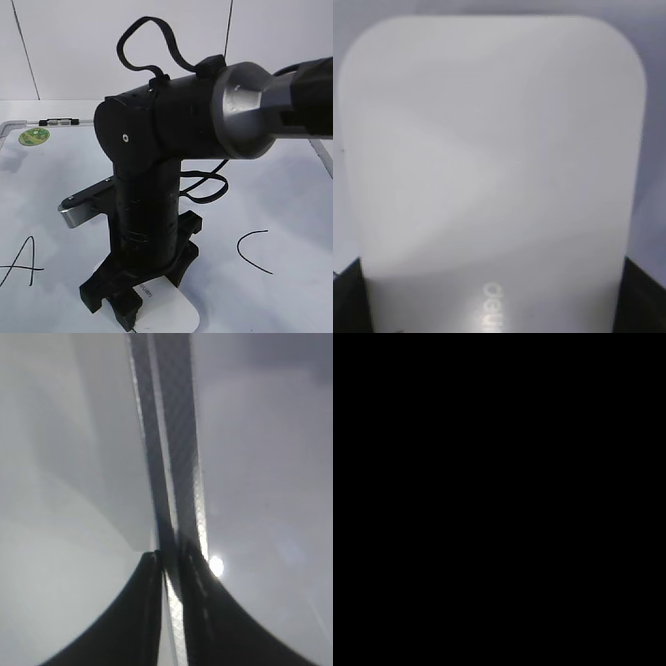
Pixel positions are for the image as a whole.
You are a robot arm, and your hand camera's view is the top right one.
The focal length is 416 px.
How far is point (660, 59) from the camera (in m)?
0.10
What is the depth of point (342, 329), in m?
0.09
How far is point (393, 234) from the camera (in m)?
0.09
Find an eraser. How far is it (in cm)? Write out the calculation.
Pixel: (494, 195)
Edges: (354, 211), (630, 211)
Size in the image = 630 - 354 = 276 px
Physical size ≈ 6.0 cm
Distance from the camera = focal length * physical size / size in the image = 416 * 6.0 / 276 = 9.0 cm
